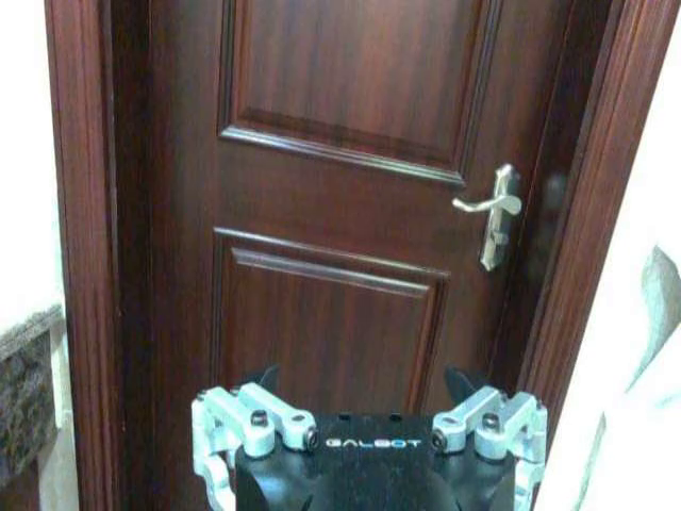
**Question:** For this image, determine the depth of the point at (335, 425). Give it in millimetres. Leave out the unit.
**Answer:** 156

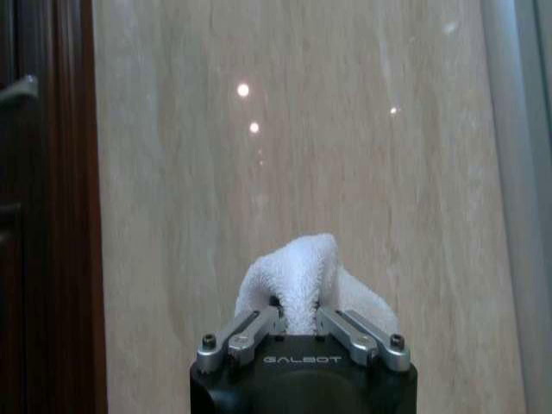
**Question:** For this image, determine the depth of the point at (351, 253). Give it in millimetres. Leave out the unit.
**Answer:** 343

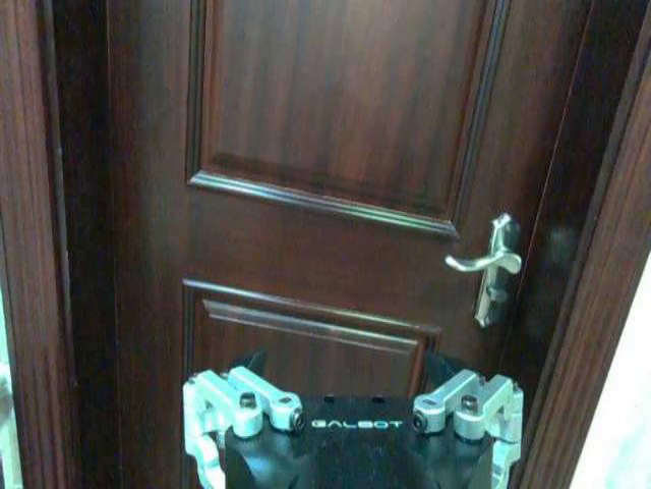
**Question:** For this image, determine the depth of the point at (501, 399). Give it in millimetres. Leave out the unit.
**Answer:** 143

